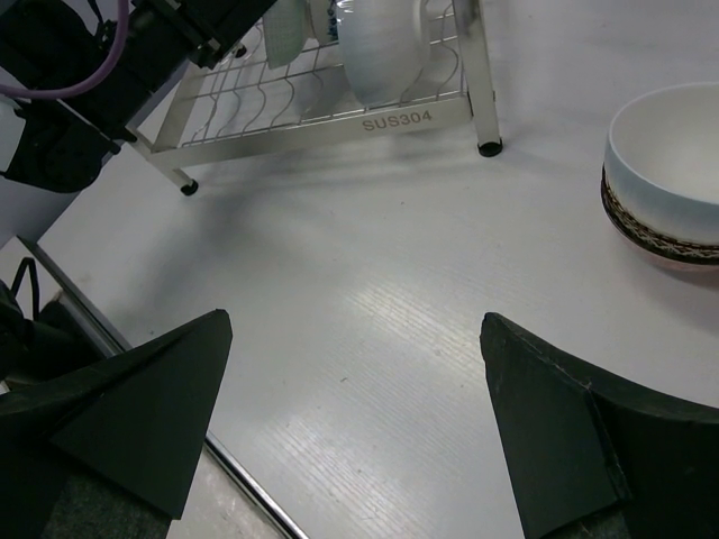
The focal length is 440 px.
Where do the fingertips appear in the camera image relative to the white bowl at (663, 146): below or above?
below

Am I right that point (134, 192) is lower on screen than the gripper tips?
no

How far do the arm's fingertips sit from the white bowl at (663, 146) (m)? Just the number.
0.262

